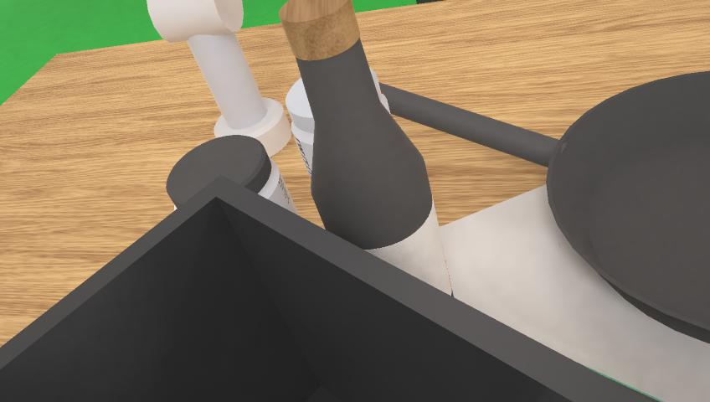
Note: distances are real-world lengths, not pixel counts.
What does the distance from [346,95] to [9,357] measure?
0.166 meters

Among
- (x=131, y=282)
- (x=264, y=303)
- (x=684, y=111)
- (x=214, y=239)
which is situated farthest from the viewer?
(x=684, y=111)

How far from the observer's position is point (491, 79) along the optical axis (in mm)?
574

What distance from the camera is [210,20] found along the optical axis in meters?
0.472

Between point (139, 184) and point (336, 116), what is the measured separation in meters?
0.406

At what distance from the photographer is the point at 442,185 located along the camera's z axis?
0.479 metres

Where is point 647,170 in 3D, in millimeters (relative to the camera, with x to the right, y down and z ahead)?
(219, -23, 429)

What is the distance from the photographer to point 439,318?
0.181m

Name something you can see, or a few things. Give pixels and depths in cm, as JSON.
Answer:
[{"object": "bottle", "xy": [362, 147], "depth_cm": 25.8}]

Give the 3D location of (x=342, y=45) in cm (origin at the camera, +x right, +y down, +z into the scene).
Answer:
(-0.5, -6.2, 23.1)

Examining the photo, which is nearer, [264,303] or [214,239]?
[214,239]

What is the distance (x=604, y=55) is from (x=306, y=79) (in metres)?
0.418

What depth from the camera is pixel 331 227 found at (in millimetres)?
288

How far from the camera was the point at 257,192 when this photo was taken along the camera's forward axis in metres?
0.360

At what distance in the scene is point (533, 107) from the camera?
525mm

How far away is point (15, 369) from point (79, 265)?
32.9 centimetres

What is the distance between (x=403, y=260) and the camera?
11.57 inches

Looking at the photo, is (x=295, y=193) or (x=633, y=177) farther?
(x=295, y=193)
